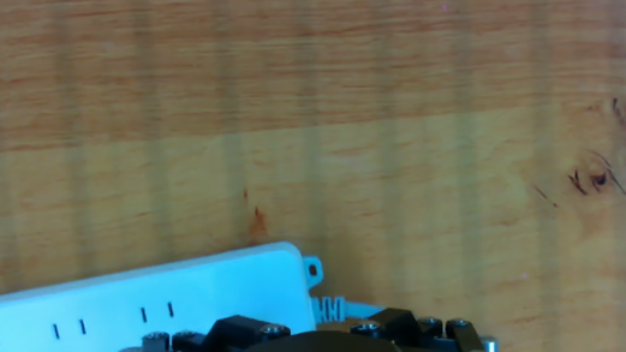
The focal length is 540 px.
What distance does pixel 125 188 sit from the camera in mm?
277

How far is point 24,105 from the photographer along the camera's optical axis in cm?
27.3

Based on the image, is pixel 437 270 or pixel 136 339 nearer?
pixel 136 339

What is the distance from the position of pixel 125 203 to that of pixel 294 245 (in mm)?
88

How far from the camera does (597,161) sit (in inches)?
10.86

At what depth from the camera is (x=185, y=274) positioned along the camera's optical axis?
25.4 centimetres

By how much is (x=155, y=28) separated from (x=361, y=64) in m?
0.103

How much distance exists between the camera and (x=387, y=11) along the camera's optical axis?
0.269 metres

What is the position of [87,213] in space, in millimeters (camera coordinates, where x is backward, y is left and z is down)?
(-278, 114, 19)

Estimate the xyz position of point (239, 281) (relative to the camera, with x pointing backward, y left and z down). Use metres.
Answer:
(-0.255, 0.034, 0.050)

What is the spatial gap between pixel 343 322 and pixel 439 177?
9.0 centimetres

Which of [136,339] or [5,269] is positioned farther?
[5,269]

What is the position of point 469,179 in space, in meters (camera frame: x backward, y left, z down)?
(-0.277, -0.080, 0.002)

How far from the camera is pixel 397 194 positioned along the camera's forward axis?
0.277 metres

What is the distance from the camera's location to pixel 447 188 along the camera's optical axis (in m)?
0.277

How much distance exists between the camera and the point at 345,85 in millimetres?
272

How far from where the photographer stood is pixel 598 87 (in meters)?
0.272

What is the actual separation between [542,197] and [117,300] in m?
0.215

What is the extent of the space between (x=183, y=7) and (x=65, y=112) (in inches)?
3.08

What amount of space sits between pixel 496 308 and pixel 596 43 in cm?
14.3
